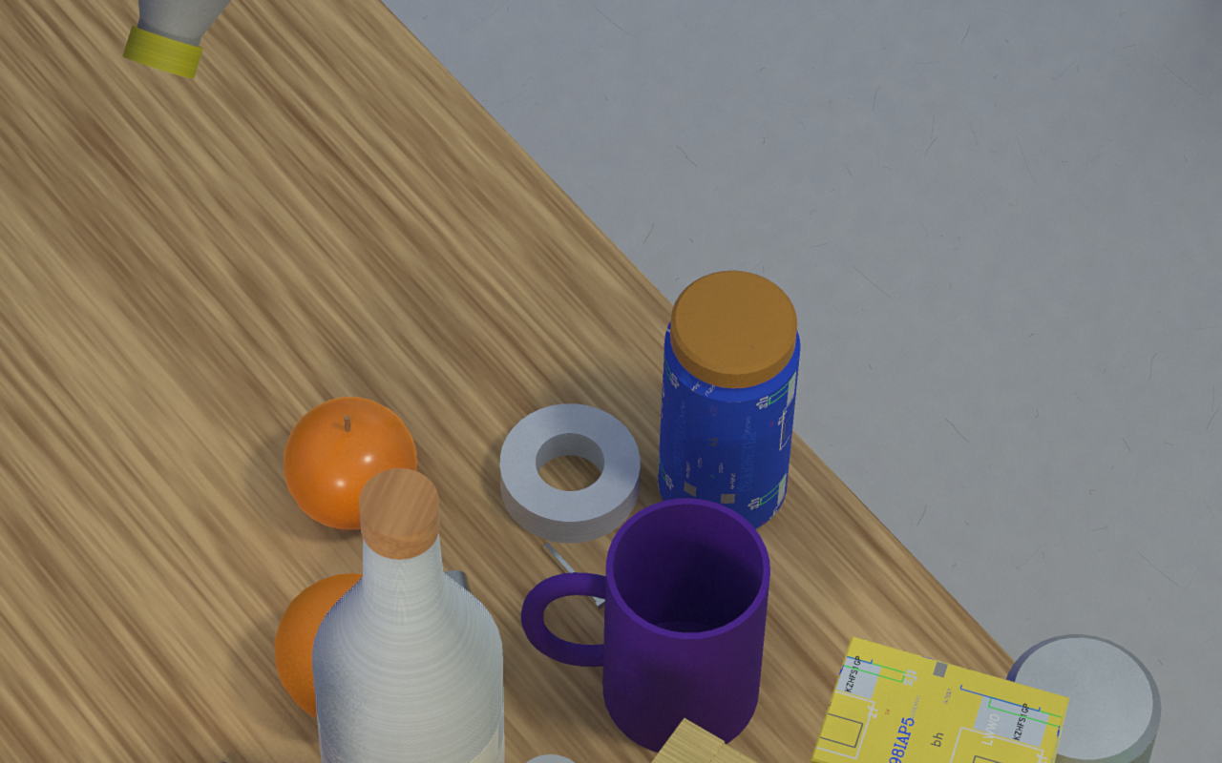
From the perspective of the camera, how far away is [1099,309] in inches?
109.19

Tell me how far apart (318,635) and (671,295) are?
122.5 cm

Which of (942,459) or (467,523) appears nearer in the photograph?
(467,523)

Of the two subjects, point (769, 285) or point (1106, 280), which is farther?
point (1106, 280)

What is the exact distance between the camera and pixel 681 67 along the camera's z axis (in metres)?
2.89

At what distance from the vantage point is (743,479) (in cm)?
177.7

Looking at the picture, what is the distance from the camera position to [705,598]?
5.817 ft

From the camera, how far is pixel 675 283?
109.46 inches

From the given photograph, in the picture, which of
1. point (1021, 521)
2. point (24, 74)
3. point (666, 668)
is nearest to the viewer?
point (666, 668)

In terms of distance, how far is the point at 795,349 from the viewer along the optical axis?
1.74 metres

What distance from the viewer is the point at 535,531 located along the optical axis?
1819 millimetres

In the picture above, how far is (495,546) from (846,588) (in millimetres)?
163

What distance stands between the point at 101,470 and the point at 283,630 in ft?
0.50

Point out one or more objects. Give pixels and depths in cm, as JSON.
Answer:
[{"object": "jar", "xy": [729, 394], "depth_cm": 172.3}, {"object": "bottle", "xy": [407, 645], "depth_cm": 152.6}]

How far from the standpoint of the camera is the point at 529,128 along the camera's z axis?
2.85 m

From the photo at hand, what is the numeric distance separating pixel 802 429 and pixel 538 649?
38.72 inches

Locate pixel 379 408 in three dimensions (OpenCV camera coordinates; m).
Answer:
(-0.106, 0.012, 1.800)

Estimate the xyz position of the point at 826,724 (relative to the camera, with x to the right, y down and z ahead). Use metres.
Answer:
(0.085, 0.136, 1.564)
